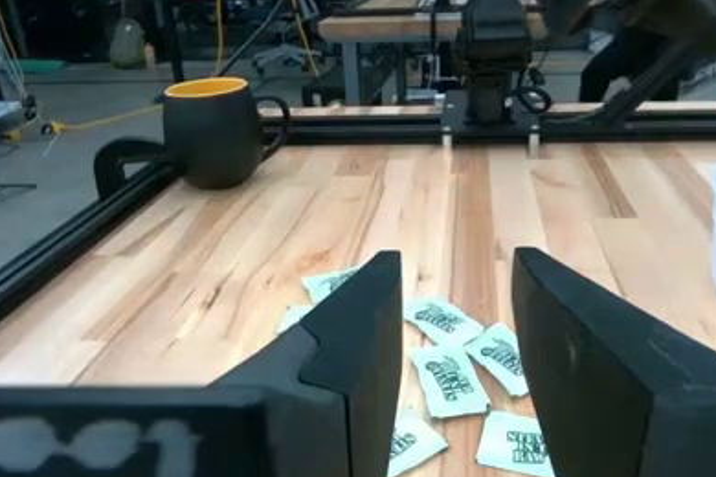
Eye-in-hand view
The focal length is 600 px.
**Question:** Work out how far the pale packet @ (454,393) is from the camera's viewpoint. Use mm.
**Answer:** Its depth is about 338 mm.

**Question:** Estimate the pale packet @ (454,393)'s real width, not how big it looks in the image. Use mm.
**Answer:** Around 31 mm across.

